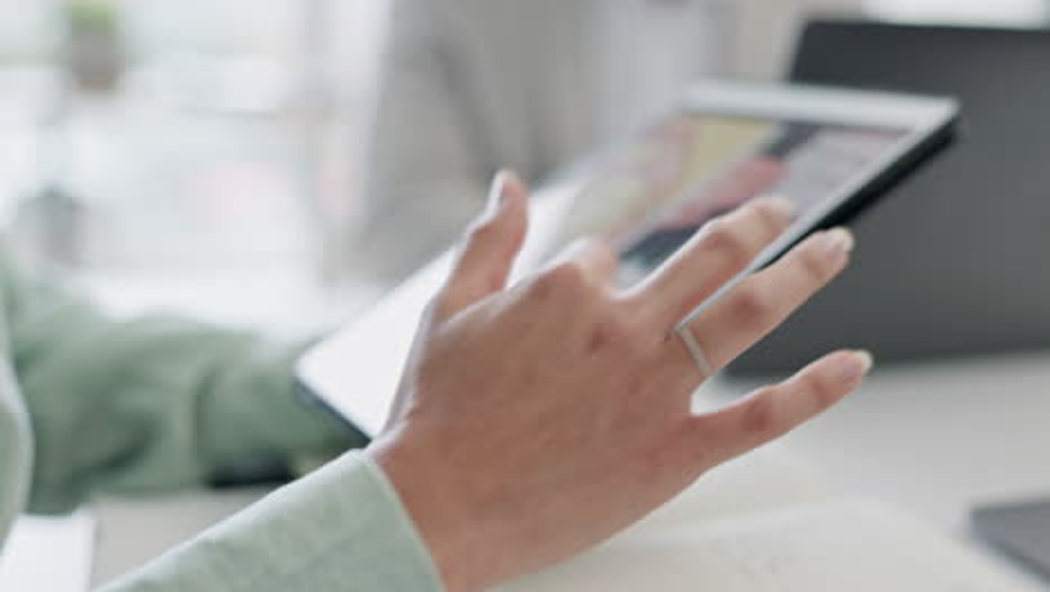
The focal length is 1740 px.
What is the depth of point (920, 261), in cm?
69.7
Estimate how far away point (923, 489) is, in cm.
60.2
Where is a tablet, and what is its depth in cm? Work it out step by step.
Position in the image: (667, 202)
Endpoints: (299, 368), (950, 99)
Size in pixels = sqrt((950 - 299)**2 + (368 - 99)**2) = 704 px
Real size ~ 23.5 cm
Distance = focal length * real size / size in pixels = 1740 * 23.5 / 704 = 58.1 cm
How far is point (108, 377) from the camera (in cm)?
61.3
